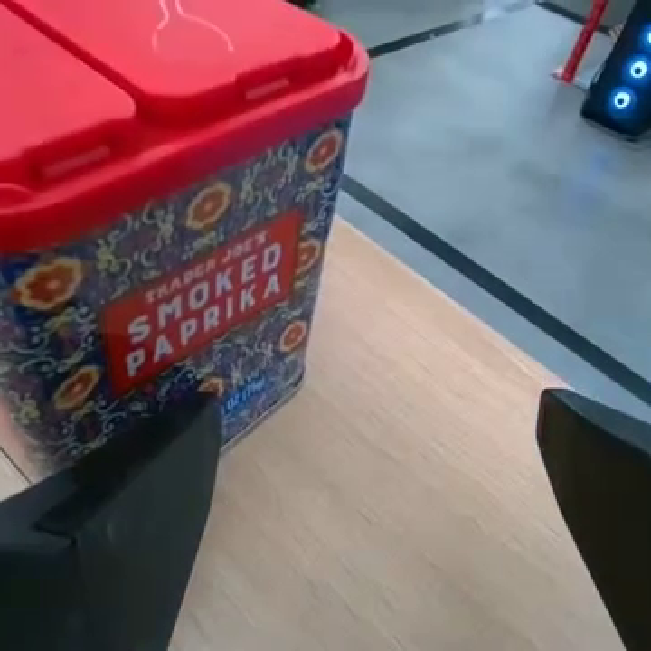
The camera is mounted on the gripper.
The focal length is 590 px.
In image space, the end effector points at the red-lidded tin labelled smoked paprika at (96, 225) after moving up.
Measured sideways from the fingers, the position of the red-lidded tin labelled smoked paprika at (96, 225) is 0.035 m to the left.
